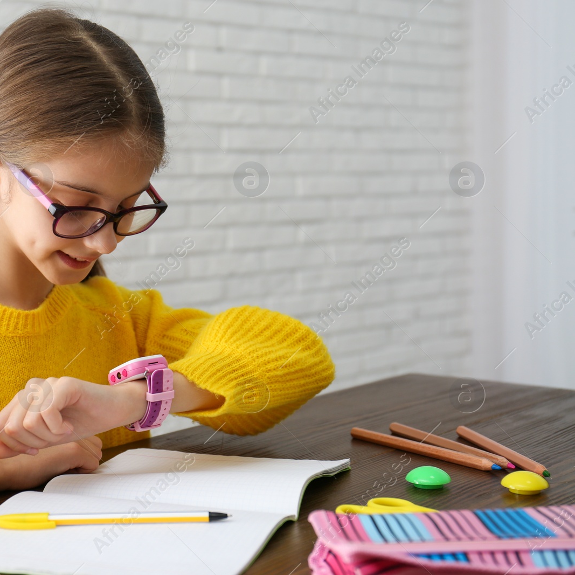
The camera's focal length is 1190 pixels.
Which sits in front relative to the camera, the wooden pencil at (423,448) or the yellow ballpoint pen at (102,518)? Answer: The yellow ballpoint pen.
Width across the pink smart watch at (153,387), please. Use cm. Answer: About 4.7 cm.
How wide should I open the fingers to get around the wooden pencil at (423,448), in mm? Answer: About 6 mm.
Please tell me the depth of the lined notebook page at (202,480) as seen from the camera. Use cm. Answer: About 80.4 cm.
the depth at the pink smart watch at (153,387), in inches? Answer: About 35.1 in.
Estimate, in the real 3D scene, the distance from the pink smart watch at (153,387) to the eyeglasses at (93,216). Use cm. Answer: About 13.5 cm.
